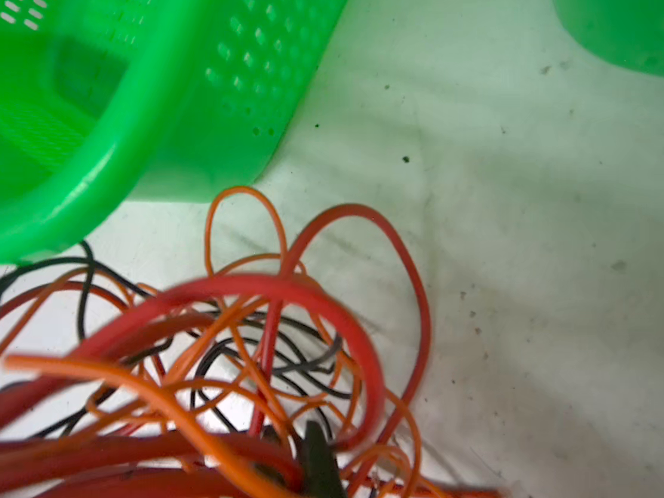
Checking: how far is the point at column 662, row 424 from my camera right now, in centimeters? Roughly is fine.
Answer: Roughly 12 cm from the viewpoint.
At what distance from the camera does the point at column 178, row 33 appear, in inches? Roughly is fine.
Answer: Close to 3 in.
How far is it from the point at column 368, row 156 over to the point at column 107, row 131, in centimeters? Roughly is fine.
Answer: I get 10 cm.
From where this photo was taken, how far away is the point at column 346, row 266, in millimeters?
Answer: 156 mm.
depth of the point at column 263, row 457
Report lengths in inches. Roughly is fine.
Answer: Maybe 3 in.
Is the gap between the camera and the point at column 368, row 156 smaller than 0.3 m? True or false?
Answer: True
